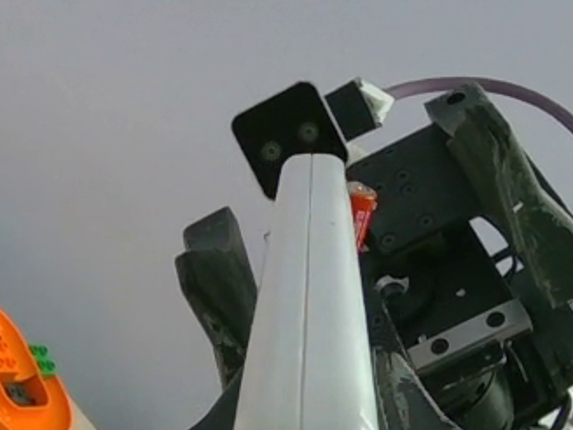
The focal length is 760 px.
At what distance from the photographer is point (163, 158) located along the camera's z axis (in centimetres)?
78.8

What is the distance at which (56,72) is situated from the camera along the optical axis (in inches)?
30.23

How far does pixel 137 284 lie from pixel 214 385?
0.143m

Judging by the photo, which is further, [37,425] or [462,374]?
[37,425]

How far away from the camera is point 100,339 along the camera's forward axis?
2.705 ft

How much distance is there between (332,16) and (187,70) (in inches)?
6.07

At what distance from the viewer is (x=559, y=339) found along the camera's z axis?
12.10 inches

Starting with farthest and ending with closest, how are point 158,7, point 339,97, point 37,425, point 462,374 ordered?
point 158,7, point 37,425, point 339,97, point 462,374

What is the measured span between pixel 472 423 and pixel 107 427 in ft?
2.064

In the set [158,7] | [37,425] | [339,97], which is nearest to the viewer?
[339,97]

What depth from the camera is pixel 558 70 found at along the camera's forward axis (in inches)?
30.93

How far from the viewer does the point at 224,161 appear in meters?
0.791

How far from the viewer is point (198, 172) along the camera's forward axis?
0.792 metres

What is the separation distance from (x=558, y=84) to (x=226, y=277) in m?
0.670

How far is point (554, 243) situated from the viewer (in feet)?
0.655

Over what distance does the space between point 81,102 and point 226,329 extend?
0.623 m

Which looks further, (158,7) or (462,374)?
(158,7)

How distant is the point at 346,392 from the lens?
3.71 inches

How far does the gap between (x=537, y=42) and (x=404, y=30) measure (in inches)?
5.49

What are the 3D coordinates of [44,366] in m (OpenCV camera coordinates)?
(-0.220, 0.139, 0.692)

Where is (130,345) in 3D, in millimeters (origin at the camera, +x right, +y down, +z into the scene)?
(-170, 143, 827)

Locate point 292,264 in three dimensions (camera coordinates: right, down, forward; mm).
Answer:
(1, 9, 128)
